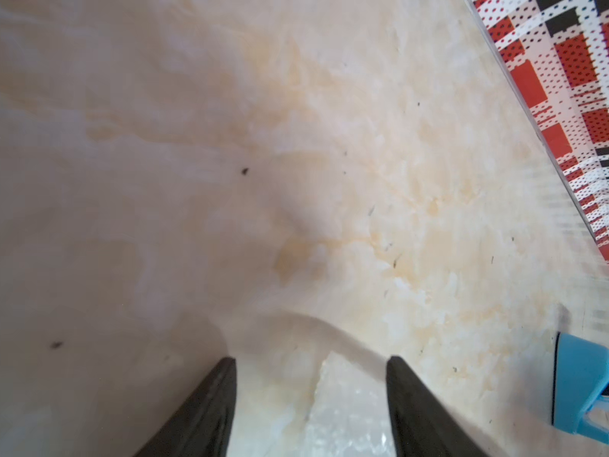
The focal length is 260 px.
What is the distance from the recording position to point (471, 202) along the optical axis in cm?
20.5

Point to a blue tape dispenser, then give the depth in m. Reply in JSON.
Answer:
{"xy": [580, 387], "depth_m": 0.279}

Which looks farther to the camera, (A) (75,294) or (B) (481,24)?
(B) (481,24)

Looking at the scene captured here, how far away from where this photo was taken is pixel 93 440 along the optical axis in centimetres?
7.7

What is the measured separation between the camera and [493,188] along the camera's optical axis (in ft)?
0.749

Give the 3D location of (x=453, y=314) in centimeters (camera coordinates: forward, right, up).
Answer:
(18.4, 10.7, -5.8)

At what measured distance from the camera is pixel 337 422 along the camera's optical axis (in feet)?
0.410

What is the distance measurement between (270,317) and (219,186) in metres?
0.054

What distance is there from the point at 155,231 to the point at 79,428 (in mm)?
56

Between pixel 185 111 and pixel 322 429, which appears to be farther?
pixel 322 429

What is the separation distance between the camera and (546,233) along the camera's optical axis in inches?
11.96

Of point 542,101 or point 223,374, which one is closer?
point 223,374

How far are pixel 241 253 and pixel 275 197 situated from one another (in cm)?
2.6

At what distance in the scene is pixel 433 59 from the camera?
181 mm

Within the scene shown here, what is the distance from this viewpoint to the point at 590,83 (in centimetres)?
29.4

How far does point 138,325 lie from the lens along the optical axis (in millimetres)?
83

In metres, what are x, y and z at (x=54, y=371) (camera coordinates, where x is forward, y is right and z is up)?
(0.072, -0.070, -0.037)
